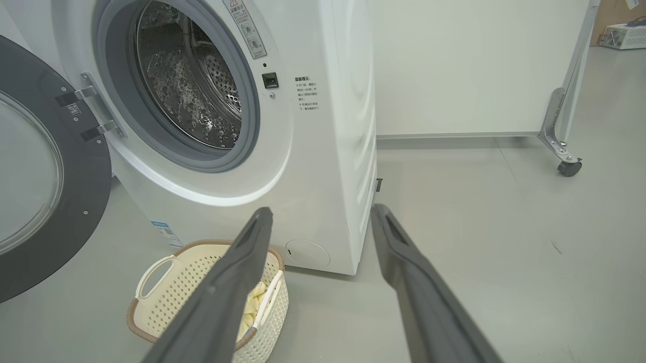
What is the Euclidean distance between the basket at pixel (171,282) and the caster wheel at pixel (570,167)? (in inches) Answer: about 45.8 inches
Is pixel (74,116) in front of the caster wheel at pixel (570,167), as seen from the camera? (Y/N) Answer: Y
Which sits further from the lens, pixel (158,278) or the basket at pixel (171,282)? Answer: pixel (158,278)
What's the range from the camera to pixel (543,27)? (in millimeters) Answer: about 722 millimeters
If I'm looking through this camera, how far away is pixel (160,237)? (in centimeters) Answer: about 86.3 centimeters
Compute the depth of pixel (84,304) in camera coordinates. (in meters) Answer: about 0.677 meters
